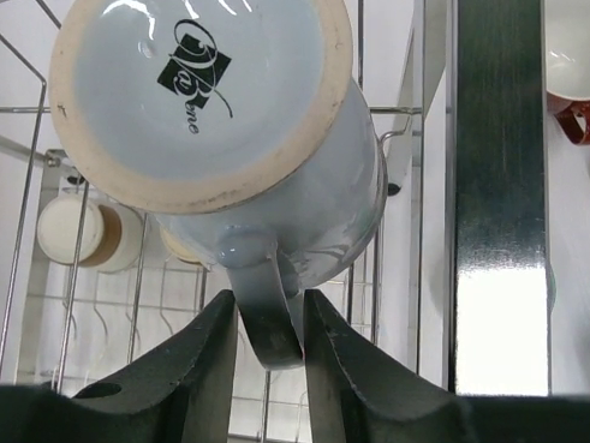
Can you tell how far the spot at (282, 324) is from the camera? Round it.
Approximately 13 cm
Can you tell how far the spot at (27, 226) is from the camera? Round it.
Approximately 58 cm
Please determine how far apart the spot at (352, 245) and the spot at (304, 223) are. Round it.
Approximately 4 cm
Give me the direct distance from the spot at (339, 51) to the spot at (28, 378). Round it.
Approximately 57 cm
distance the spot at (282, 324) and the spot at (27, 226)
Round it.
Approximately 56 cm
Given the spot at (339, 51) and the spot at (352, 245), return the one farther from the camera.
The spot at (352, 245)
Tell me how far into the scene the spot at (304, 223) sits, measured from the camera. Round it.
Approximately 12 cm
